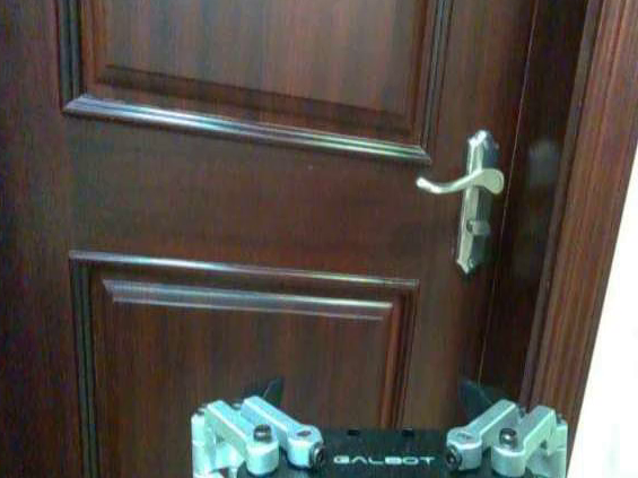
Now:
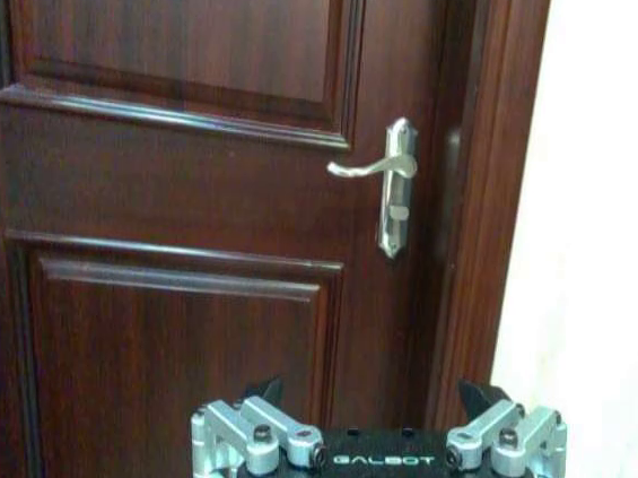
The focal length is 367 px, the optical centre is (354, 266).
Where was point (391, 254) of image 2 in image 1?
[468, 271]
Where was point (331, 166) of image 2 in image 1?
[420, 181]
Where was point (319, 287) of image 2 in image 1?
[392, 305]
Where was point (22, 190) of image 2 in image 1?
[88, 207]
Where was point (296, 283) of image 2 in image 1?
[369, 301]
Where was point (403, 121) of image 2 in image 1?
[485, 134]
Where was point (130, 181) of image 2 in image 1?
[202, 197]
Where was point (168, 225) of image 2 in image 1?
[240, 243]
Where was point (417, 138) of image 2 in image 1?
[498, 151]
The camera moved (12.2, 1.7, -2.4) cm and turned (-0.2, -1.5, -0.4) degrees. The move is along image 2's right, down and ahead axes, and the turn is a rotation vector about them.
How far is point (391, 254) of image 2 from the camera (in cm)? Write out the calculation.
In image 1: (468, 271)
Lens distortion: small
Without the rotation = (468, 271) rotated by (0.2, 1.5, 0.4) degrees = (479, 271)
Parallax in x = 479 - 391 = 88 px
Pixels from centre = 479 - 354 = 125 px
Depth = (focal length * move right - pixels from centre * move ahead) / parallax = (367 * 12.2 - 125 * (-2.4)) / 88 = (4477.4 - (-300)) / 88 = 4777.4 / 88 = 54.3 cm
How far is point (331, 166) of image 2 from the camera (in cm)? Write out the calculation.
In image 1: (420, 181)
Lens distortion: small, but non-square pixels can throw off triangulation
Estimated depth ~ 47.1 cm
